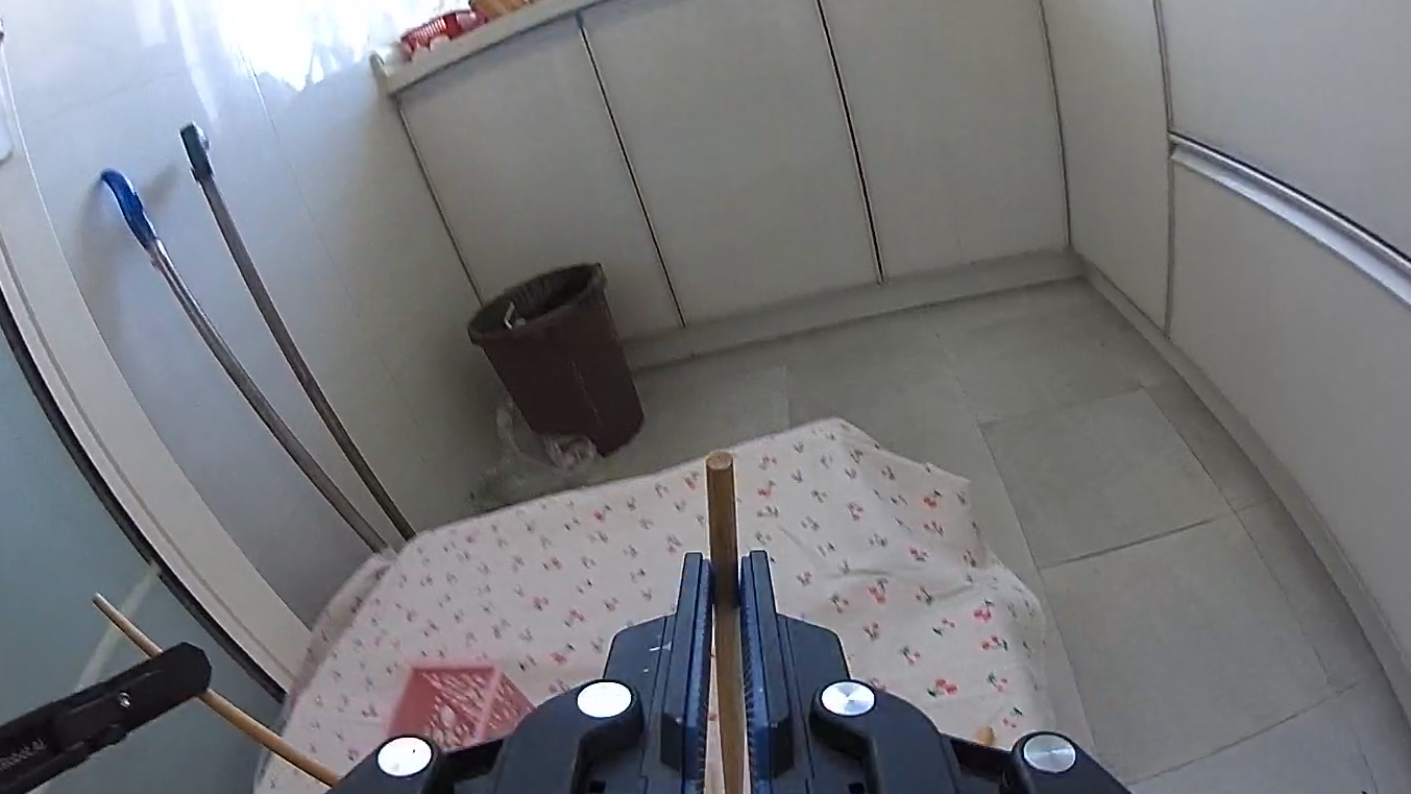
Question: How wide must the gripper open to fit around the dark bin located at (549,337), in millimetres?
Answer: 215 mm

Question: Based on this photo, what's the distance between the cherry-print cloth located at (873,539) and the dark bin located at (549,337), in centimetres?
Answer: 70.0 cm

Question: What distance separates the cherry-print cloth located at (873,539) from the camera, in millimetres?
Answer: 462 mm

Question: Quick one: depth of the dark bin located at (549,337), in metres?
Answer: 0.999 m

